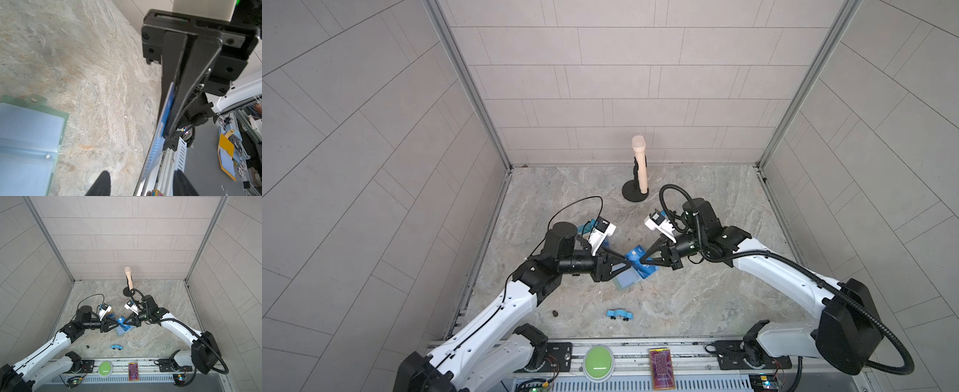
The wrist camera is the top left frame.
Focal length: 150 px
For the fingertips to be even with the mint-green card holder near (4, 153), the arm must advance 3.6 inches.
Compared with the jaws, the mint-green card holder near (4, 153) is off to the left.
